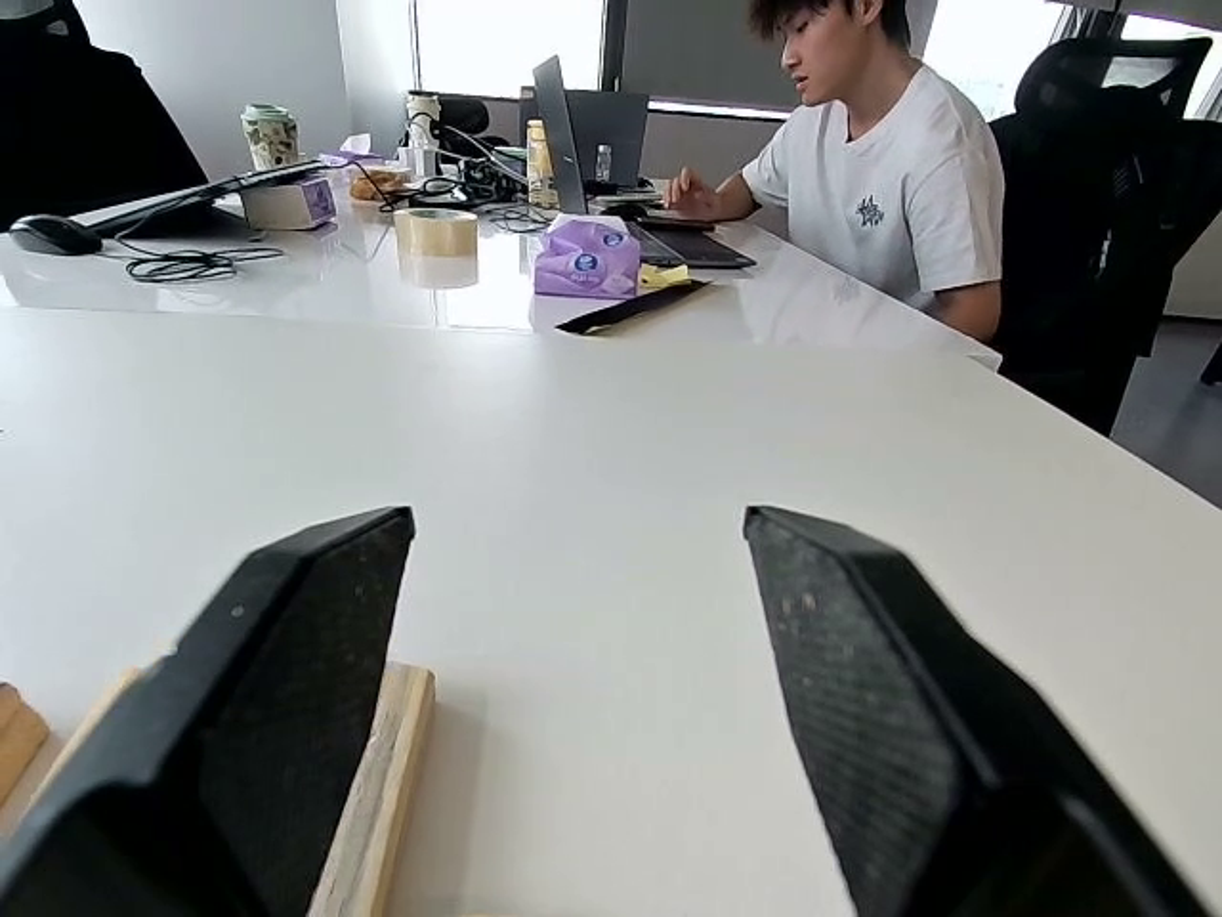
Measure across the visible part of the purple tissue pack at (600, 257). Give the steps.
Real size ≈ 10.5 cm
Edges: (541, 253), (640, 260)
Apparent size = √((640 - 541)² + (260 - 253)²) = 99 px
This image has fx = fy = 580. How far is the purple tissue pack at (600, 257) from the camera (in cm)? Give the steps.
Distance = focal length · real size / apparent size = 580 · 10.5 / 99 = 61.5 cm
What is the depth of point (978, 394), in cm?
42.6
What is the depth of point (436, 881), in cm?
14.5
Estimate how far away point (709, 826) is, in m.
0.160
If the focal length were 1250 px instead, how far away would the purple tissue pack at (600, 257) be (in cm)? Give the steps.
Distance = focal length · real size / apparent size = 1250 · 10.5 / 99 = 132.6 cm
